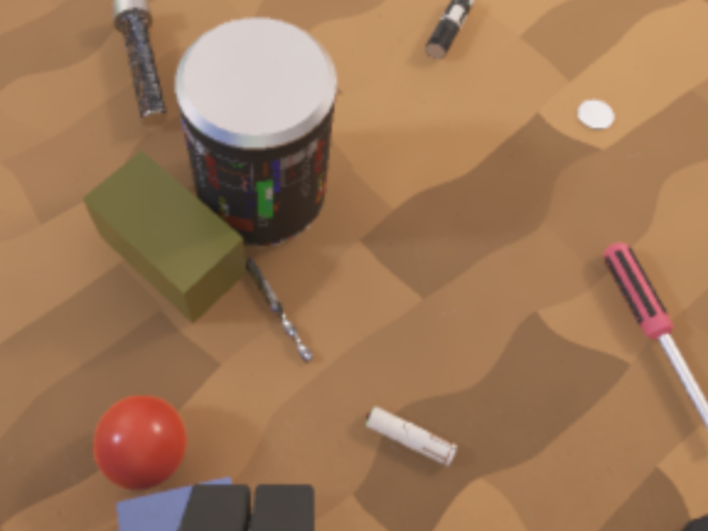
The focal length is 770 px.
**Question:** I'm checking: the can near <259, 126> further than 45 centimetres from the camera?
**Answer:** No

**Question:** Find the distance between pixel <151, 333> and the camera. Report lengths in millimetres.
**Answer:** Roughly 403 millimetres from the viewpoint.

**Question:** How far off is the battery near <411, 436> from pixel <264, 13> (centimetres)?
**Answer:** approx 28.8 centimetres

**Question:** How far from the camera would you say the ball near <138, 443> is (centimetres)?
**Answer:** The camera is 33.9 centimetres from the ball near <138, 443>.

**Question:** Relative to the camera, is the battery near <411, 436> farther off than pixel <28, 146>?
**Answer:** No

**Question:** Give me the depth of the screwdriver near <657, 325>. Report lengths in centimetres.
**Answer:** Somewhere near 41.5 centimetres.

